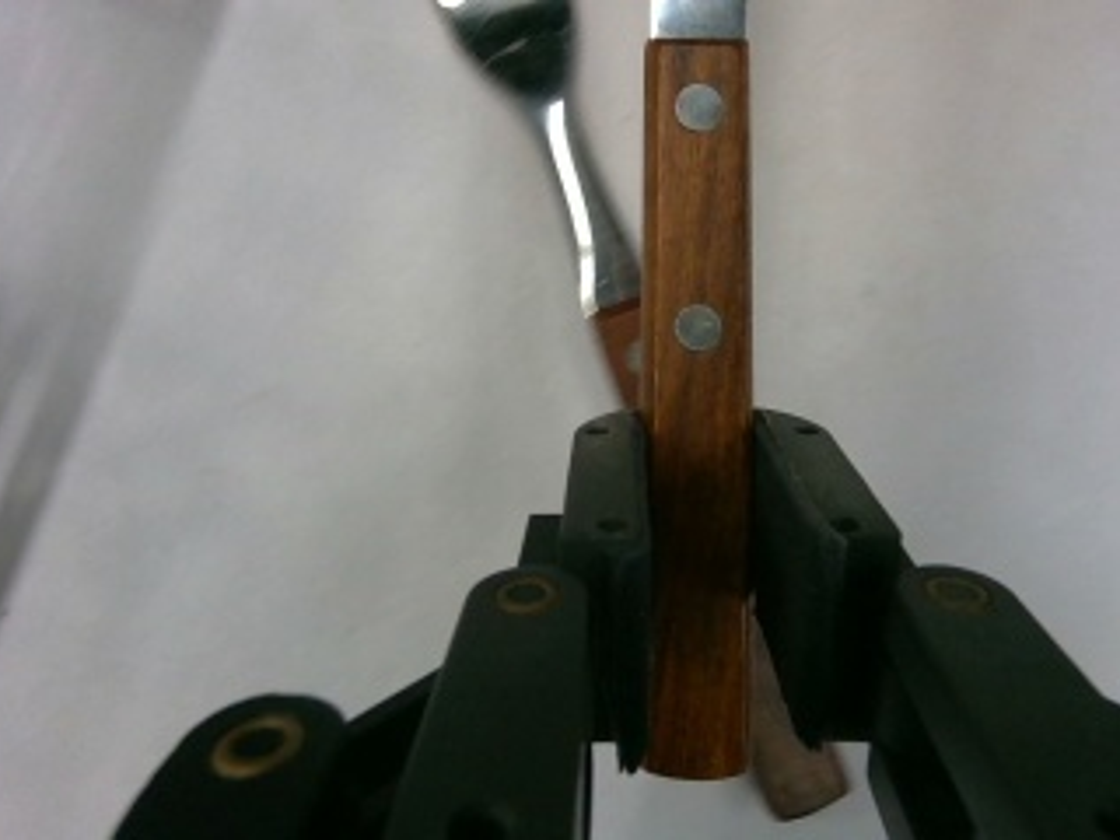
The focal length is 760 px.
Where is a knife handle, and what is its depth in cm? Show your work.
Location: (698, 187)
Edge pixels: (642, 407), (750, 407)
Span in pixels = 750 - 642 = 108 px
Actual span ≈ 1.2 cm
Depth = focal length × actual span / span in pixels = 760 × 1.2 / 108 = 8.4 cm
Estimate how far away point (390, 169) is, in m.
0.140
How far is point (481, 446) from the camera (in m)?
0.142
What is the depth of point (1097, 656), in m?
0.149
